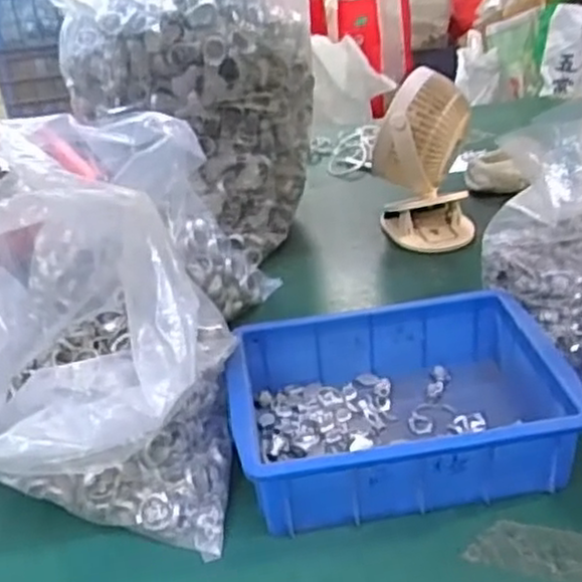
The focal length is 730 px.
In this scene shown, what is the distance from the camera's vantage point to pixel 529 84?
2.24 m

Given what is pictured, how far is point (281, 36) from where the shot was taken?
80.1 centimetres

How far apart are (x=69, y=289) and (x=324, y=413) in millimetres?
270

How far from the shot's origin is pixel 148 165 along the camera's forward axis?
62.6 cm

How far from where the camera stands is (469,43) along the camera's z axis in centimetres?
237.6

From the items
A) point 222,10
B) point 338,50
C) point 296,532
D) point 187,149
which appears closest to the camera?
point 296,532

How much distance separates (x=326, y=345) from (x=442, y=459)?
0.16 m

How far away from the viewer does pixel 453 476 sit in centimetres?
50.3

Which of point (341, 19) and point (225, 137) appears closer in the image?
point (225, 137)

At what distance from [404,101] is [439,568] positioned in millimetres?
494

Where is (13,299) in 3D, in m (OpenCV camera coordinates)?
(-0.255, 0.008, 0.678)

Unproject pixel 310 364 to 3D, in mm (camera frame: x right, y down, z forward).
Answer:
(17, 63, 632)

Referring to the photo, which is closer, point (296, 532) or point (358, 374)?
point (296, 532)

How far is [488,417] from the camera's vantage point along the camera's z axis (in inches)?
22.85

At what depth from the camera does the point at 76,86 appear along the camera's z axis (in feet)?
2.68

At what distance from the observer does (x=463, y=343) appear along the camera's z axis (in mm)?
642

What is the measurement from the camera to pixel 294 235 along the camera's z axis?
0.87 metres

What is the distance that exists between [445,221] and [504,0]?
213.9 centimetres

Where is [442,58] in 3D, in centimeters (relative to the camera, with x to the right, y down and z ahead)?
(51.2, -78.2, 248.7)

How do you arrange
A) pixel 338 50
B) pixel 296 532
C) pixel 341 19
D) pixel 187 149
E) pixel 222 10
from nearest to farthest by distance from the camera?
pixel 296 532 < pixel 187 149 < pixel 222 10 < pixel 338 50 < pixel 341 19

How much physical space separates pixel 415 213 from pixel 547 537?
0.46 metres

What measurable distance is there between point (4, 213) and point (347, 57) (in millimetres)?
2002

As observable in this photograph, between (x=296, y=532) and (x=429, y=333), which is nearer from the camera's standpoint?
(x=296, y=532)
